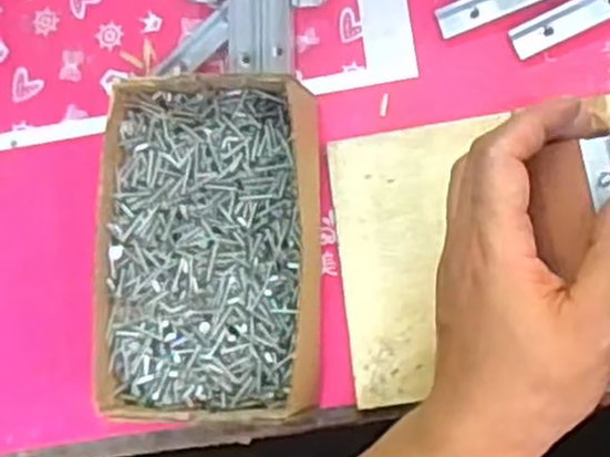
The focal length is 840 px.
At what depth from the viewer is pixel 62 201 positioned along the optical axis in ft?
1.685

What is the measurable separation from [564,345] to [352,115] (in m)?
0.196

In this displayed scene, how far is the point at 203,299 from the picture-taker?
445mm

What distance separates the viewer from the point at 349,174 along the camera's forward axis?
46.6 cm

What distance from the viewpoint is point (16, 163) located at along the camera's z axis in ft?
1.721

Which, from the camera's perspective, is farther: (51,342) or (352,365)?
(51,342)

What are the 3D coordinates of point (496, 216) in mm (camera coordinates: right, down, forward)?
(79, -5, 342)

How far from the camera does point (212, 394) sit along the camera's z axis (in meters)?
0.441

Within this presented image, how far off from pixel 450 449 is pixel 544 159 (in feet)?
0.434

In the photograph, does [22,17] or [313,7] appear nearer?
[313,7]

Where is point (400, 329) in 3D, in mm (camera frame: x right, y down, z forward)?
(51, 54, 452)

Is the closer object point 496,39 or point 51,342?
point 496,39

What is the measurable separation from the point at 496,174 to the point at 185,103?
192 millimetres

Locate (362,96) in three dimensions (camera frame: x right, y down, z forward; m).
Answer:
(0.033, -0.075, 0.474)

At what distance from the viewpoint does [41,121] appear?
1.710 feet

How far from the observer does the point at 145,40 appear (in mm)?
509

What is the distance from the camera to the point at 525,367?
333mm

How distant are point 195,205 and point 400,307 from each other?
0.397 feet

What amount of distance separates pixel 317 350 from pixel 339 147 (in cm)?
11.1

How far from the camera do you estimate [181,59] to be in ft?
1.646

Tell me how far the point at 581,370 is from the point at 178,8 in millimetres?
315
